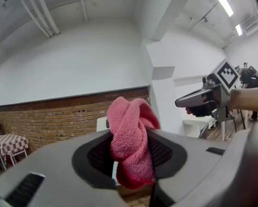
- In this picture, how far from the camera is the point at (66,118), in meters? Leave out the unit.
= 1.02
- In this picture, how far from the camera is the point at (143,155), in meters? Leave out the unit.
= 0.09
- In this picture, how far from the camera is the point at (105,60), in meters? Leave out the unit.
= 1.04
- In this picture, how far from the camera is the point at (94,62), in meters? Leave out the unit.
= 1.00
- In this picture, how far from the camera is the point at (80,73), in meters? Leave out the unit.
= 0.96
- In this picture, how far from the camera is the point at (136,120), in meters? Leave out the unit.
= 0.09
